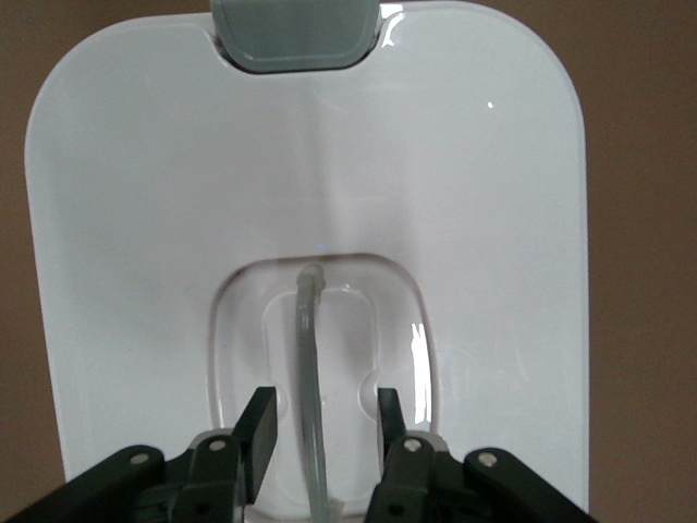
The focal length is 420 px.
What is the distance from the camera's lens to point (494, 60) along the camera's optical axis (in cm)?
17.0

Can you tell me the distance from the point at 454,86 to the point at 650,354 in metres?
0.290

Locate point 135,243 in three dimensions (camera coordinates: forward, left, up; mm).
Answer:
(174, 89, 9)

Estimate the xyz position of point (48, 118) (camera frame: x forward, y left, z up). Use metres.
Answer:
(0.166, 0.121, 0.059)

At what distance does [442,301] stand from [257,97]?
4.46 inches

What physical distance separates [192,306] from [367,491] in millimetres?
115

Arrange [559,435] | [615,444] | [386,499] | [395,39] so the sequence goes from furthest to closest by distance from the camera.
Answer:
[615,444]
[559,435]
[395,39]
[386,499]

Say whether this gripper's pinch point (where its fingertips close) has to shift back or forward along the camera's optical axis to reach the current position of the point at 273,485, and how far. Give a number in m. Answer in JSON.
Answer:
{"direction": "forward", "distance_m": 0.025}

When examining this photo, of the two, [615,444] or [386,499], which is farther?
[615,444]

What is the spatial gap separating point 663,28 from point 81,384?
17.02 inches

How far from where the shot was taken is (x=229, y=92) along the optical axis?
168 mm

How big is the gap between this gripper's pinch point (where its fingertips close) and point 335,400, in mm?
22

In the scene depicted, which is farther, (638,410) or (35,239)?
(638,410)

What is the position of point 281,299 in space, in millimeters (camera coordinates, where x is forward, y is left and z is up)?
(180, 30, -14)

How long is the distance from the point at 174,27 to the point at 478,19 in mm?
121

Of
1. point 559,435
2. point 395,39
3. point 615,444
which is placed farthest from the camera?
point 615,444

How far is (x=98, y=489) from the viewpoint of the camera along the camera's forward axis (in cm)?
9.7

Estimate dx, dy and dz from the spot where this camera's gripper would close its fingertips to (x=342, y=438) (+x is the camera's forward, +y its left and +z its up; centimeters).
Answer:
(2.3, -0.6, -1.4)

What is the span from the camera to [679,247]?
1.063ft

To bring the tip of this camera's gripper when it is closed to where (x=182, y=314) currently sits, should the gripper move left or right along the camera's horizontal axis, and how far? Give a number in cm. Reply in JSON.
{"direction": "left", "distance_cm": 6.1}

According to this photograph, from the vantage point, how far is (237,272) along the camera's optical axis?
0.178 m

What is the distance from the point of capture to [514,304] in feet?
0.597

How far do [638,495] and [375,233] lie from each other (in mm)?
340

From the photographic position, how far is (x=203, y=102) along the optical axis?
168 millimetres

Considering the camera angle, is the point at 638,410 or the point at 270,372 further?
the point at 638,410

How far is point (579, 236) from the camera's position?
0.180m

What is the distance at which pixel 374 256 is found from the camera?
7.05 inches
